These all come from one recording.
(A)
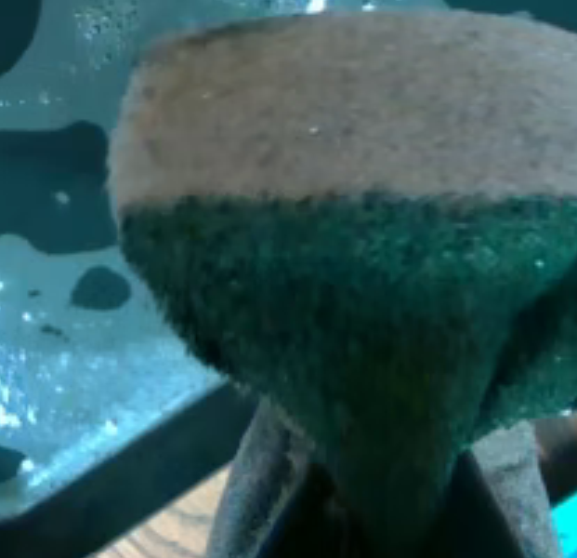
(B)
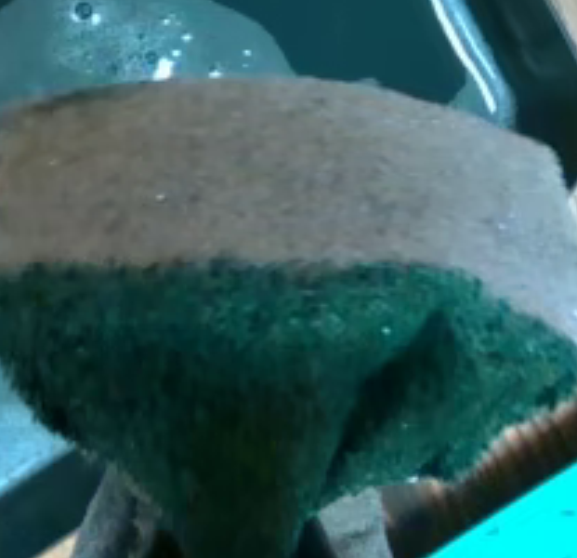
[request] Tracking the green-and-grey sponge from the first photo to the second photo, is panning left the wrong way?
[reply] no
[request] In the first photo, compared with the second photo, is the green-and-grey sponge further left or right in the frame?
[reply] right
